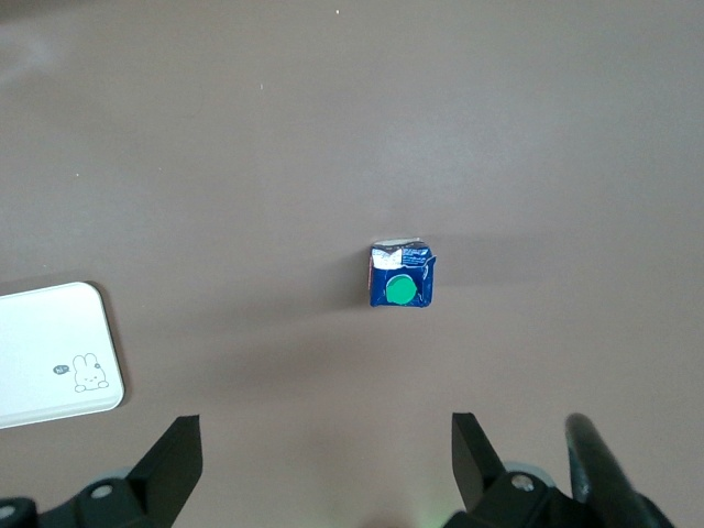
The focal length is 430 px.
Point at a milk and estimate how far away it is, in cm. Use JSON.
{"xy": [402, 277], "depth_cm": 46.5}
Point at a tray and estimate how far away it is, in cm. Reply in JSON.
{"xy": [50, 353], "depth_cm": 70.1}
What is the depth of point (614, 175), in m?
0.636
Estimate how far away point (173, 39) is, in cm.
63.9
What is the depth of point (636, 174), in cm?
63.4
